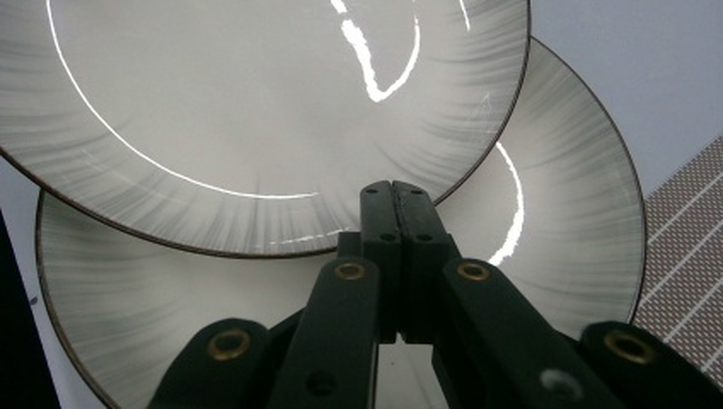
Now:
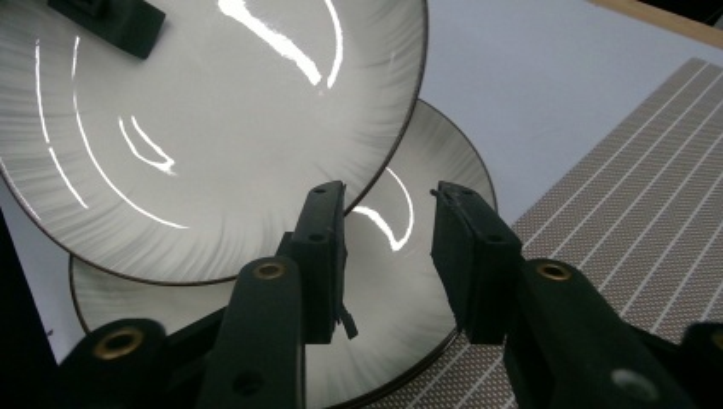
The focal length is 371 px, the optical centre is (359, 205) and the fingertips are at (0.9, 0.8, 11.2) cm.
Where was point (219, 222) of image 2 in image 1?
[251, 185]
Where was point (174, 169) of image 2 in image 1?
[188, 112]
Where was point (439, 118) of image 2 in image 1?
[555, 65]
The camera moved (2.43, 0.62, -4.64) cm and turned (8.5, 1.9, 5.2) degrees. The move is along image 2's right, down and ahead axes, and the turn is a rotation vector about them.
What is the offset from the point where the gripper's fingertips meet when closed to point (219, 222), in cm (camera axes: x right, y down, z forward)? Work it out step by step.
In image 1: (251, 185)
Lens distortion: small
Without the rotation = (251, 185) rotated by (-8.5, -1.9, -5.2) degrees = (238, 251)
Shift in y = 251 - 222 = 29 px
Pixels from centre = 251 - 205 = 46 px
Depth = (focal length * move down - pixels from centre * move ahead) / shift = (371 * 0.62 - 46 * (-4.64)) / 29 = (230.02 - (-213.44)) / 29 = 443.46 / 29 = 15.3 cm
Right of the camera = (x - centre x) * depth / focal length = (219 - 359) * 15.3 / 371 = -5.8 cm
Down from the camera = (y - centre y) * depth / focal length = (222 - 205) * 15.3 / 371 = 0.7 cm
From the fingertips = (right, down, depth) - fingertips = (-5.8, 0.7, 15.3) - (0.9, 0.8, 11.2) = (-6.7, -0.1, 4.1) cm
Between the fingers? no
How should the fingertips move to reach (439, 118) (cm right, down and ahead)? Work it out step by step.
In image 1: (555, 65)
Lens distortion: small
Without the rotation = (555, 65) rotated by (-8.5, -1.9, -5.2) degrees = (521, 111)
Shift in x = 521 - 439 = 82 px
Pixels from centre = 521 - 359 = 162 px
Depth = (focal length * move right - pixels from centre * move ahead) / shift = (371 * 2.43 - 162 * (-4.64)) / 82 = (901.53 - (-751.68)) / 82 = 1653.21 / 82 = 20.2 cm
Right of the camera = (x - centre x) * depth / focal length = (439 - 359) * 20.2 / 371 = 4.4 cm
Down from the camera = (y - centre y) * depth / focal length = (118 - 205) * 20.2 / 371 = -4.7 cm
From the fingertips = (right, down, depth) - fingertips = (4.4, -4.7, 20.2) - (0.9, 0.8, 11.2) = (3.5, -5.5, 9.0) cm
Between the fingers? no
